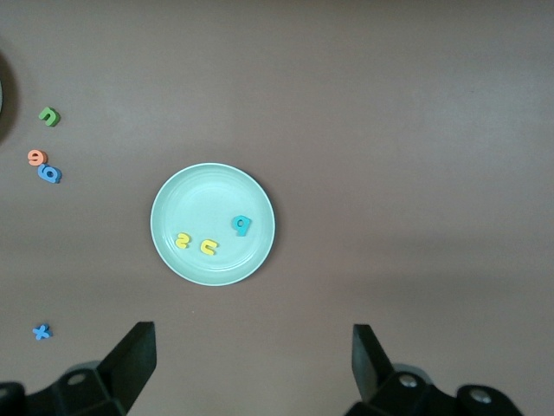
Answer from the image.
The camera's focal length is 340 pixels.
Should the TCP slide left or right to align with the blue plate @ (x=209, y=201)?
The blue plate @ (x=209, y=201)? left.

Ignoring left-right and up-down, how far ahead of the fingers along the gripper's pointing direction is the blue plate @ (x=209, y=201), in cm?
Looks like 38.8 cm.

